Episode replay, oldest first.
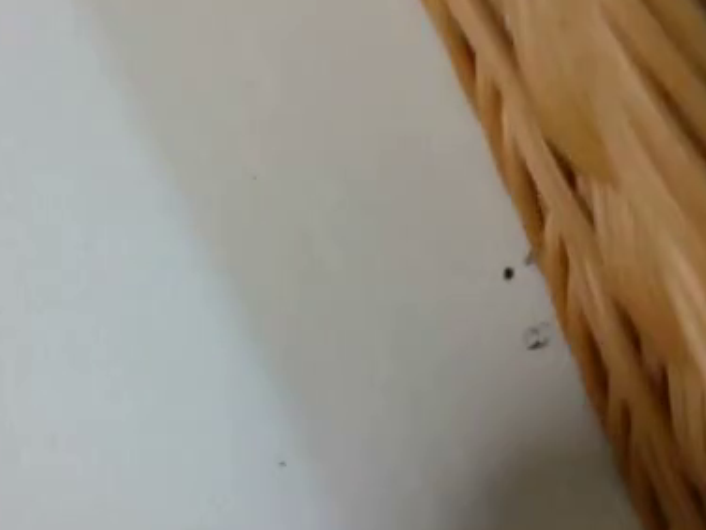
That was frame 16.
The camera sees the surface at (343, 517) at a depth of 152 millimetres.
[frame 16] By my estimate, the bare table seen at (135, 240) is 143 millimetres from the camera.
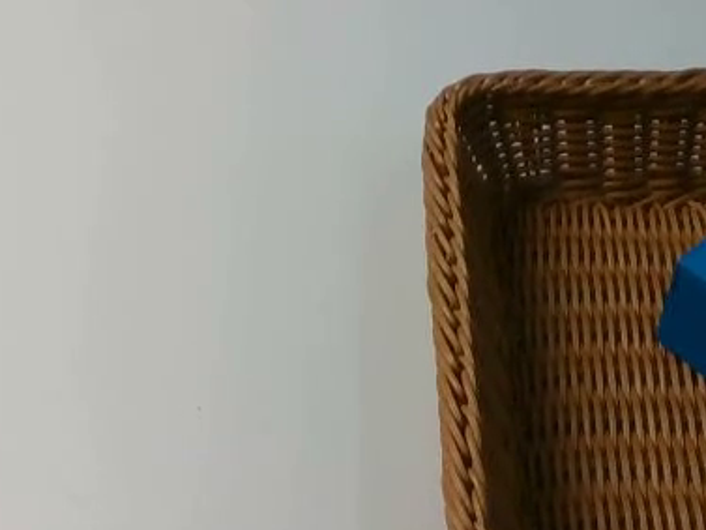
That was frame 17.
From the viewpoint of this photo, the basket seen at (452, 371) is 419 millimetres away.
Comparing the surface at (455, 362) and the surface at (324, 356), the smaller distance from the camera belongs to the surface at (455, 362).
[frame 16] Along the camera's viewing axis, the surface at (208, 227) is 148 millimetres out.
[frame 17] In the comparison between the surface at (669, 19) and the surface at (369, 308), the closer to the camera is the surface at (369, 308).
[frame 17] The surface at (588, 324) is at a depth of 508 millimetres.
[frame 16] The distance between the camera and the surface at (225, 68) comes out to 152 millimetres.
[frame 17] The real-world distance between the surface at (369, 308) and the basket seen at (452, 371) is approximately 116 millimetres.
